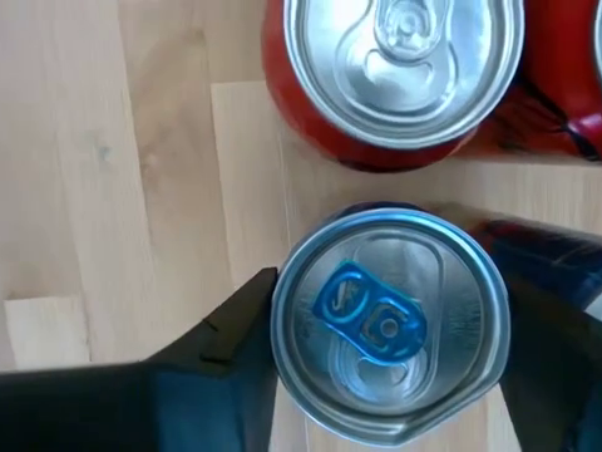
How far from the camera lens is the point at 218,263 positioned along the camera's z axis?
0.862 feet

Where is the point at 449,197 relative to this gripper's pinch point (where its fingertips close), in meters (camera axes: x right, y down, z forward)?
(0.061, -0.034, 0.106)

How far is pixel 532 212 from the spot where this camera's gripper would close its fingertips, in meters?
0.167

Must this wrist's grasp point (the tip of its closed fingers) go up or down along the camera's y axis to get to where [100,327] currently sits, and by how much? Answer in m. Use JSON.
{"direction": "down", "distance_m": 0.046}

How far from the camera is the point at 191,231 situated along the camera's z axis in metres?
0.260

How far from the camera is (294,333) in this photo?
85 millimetres

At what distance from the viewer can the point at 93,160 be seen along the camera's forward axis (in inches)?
9.98

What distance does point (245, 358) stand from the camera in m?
0.078

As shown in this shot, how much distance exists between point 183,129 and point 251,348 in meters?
0.198

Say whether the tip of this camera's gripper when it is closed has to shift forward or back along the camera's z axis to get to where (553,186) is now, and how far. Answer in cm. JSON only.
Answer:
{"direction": "forward", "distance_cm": 11.2}

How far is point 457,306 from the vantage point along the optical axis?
8.1 centimetres

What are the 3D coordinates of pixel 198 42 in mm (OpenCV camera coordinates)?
(-59, -108, 242)

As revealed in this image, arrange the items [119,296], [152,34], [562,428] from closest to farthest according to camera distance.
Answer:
[562,428] < [152,34] < [119,296]

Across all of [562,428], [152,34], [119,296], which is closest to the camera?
[562,428]

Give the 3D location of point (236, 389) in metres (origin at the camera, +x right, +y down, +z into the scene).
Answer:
(-0.012, 0.030, 0.075)

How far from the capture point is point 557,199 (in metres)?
0.221

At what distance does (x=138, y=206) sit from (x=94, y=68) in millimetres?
83

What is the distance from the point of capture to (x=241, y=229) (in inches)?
10.20

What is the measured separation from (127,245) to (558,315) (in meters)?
0.245

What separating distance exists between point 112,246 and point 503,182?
237 millimetres

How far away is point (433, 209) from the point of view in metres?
0.210

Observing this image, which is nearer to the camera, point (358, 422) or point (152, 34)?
point (358, 422)

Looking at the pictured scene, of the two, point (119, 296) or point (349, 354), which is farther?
point (119, 296)

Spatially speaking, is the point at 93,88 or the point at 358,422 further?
the point at 93,88

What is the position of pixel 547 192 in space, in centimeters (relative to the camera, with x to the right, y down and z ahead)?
(14.2, -1.9, 22.0)

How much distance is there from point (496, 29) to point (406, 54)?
21mm

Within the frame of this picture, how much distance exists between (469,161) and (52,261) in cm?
25.7
